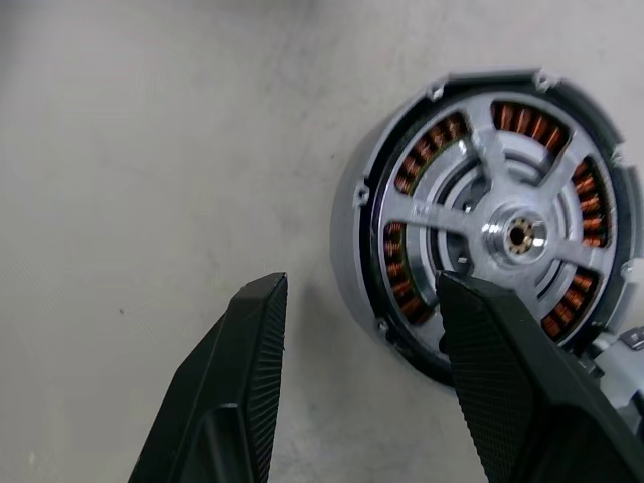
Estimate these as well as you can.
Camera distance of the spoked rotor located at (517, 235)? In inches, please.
4.4
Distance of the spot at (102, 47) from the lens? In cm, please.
11.1
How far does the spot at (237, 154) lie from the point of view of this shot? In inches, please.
4.8
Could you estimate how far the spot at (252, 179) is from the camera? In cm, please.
12.3
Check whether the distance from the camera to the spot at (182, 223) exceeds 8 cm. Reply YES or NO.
YES
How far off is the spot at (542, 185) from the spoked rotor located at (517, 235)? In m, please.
0.017
